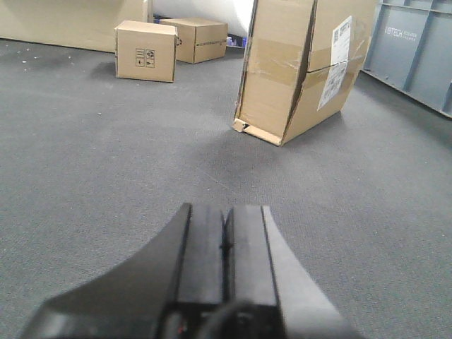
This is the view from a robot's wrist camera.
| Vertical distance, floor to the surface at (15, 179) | 0.0 inches |
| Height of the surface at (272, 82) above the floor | 3.7 inches |
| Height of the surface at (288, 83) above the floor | 3.9 inches |
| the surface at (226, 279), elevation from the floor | 6.0 inches |
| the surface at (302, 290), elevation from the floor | 6.2 inches |
